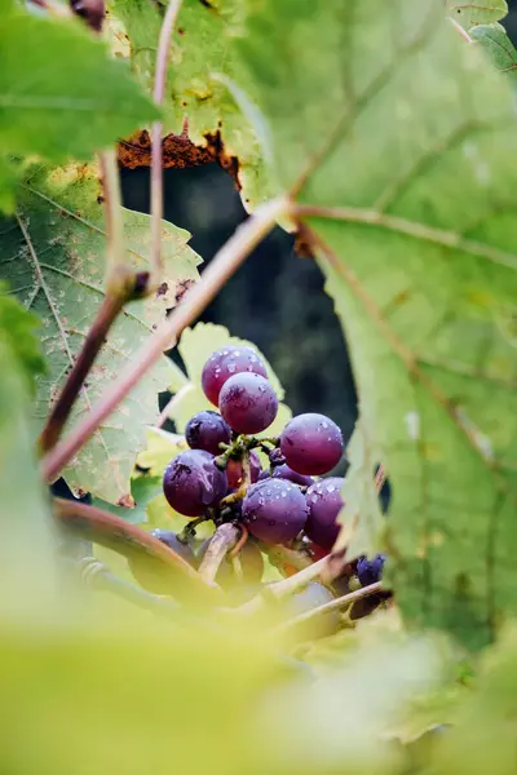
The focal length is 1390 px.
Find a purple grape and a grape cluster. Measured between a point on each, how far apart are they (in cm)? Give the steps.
Purple grape: at (325, 512), depth ≈ 33.2 cm
Grape cluster: at (243, 477), depth ≈ 34.9 cm
Difference across the image ≈ 2.1 cm
Depth difference = 34.9 − 33.2 = 1.7 cm
Total distance = √(difference across the image² + depth difference²) = √(2.1² + 1.7²) = 2.7 cm
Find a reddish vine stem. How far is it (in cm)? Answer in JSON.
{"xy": [168, 330], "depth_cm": 23.5}
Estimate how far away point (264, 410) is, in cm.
34.3
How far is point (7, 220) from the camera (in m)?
0.341
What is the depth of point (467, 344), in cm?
23.7
